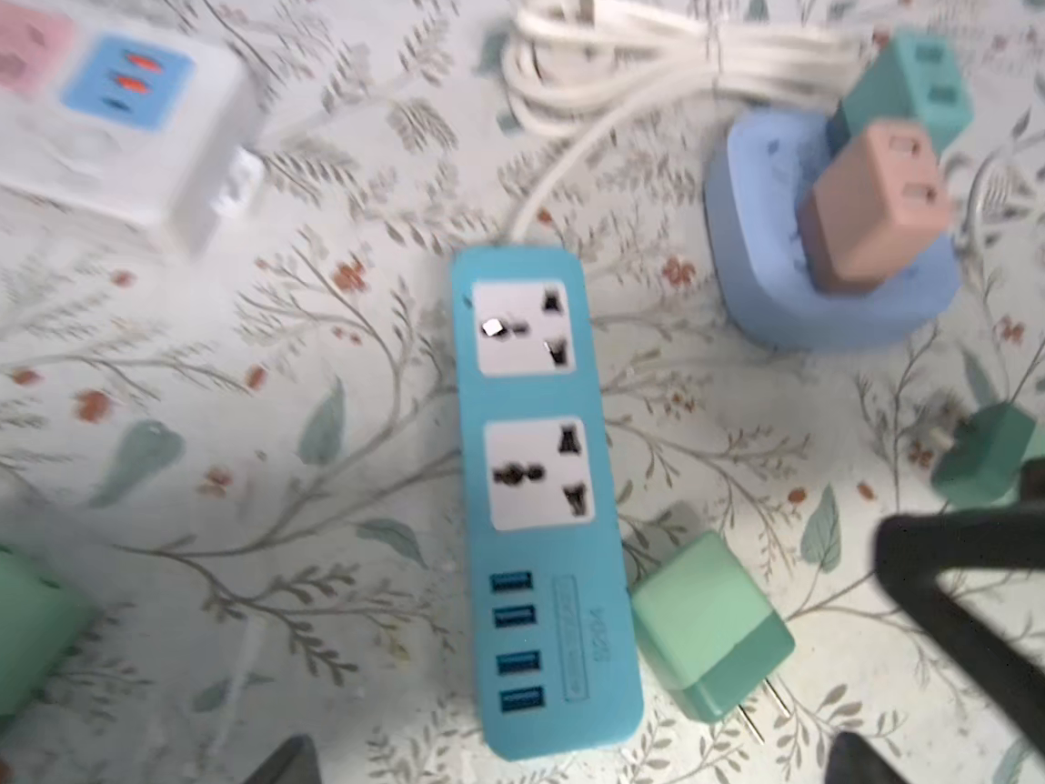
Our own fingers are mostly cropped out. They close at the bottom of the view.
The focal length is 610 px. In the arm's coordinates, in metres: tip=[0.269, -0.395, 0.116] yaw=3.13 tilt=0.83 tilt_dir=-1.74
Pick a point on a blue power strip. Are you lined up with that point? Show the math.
Blue power strip: at (553, 627)
Where the gripper would land if it went straight down: (511, 721)
Error right in the picture ≈ 0.012 m
Error up in the picture ≈ 0.024 m
Picture right, in the arm's axes = (cos(yaw), sin(yaw)) = (cos(3.13), sin(3.13)) = (-1.000, 0.012)
Picture up, in the arm's axes = (-sin(yaw), cos(yaw)) = (-0.012, -1.000)
Move = error right · picture right + error up · picture up = 0.012 · (-1.000, 0.012) + 0.024 · (-0.012, -1.000) = (-0.012, -0.024) m
Goal = tip + move = (0.269, -0.395) + (-0.012, -0.024) = (0.257, -0.419) m
Distance to move = √((-0.012)² + (-0.024)²) = 0.027 m
Lined up (within 0.02 m)? 0.027 ≥ 0.02, so no
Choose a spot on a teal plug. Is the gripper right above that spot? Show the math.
Teal plug: at (710, 630)
Where the gripper would land if it went straight down: (511, 721)
Error right in the picture ≈ 0.063 m
Error up in the picture ≈ 0.024 m
Picture right, in the arm's axes = (cos(yaw), sin(yaw)) = (cos(3.13), sin(3.13)) = (-1.000, 0.012)
Picture up, in the arm's axes = (-sin(yaw), cos(yaw)) = (-0.012, -1.000)
Move = error right · picture right + error up · picture up = 0.063 · (-1.000, 0.012) + 0.024 · (-0.012, -1.000) = (-0.063, -0.023) m
Goal = tip + move = (0.269, -0.395) + (-0.063, -0.023) = (0.206, -0.418) m
Distance to move = √((-0.063)² + (-0.023)²) = 0.067 m
Lined up (within 0.02 m)? 0.067 ≥ 0.02, so no
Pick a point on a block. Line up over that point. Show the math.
Block: at (874, 213)
Where the gripper would land if it went straight down: (511, 721)
Error right in the picture ≈ 0.115 m
Error up in the picture ≈ 0.148 m
Picture right, in the arm's axes = (cos(yaw), sin(yaw)) = (cos(3.13), sin(3.13)) = (-1.000, 0.012)
Picture up, in the arm's axes = (-sin(yaw), cos(yaw)) = (-0.012, -1.000)
Move = error right · picture right + error up · picture up = 0.115 · (-1.000, 0.012) + 0.148 · (-0.012, -1.000) = (-0.117, -0.147) m
Goal = tip + move = (0.269, -0.395) + (-0.117, -0.147) = (0.152, -0.542) m
Distance to move = √((-0.117)² + (-0.147)²) = 0.188 m
Lined up to begin with (within 0.02 m)? 0.188 ≥ 0.02, so no
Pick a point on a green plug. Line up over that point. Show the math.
Green plug: at (1001, 437)
Where the gripper would land if it went straight down: (511, 721)
Error right in the picture ≈ 0.190 m
Error up in the picture ≈ 0.092 m
Picture right, in the arm's axes = (cos(yaw), sin(yaw)) = (cos(3.13), sin(3.13)) = (-1.000, 0.012)
Picture up, in the arm's axes = (-sin(yaw), cos(yaw)) = (-0.012, -1.000)
Move = error right · picture right + error up · picture up = 0.190 · (-1.000, 0.012) + 0.092 · (-0.012, -1.000) = (-0.191, -0.090) m
Goal = tip + move = (0.269, -0.395) + (-0.191, -0.090) = (0.078, -0.485) m
Distance to move = √((-0.191)² + (-0.090)²) = 0.211 m
Lined up to begin with (within 0.02 m)? 0.211 ≥ 0.02, so no
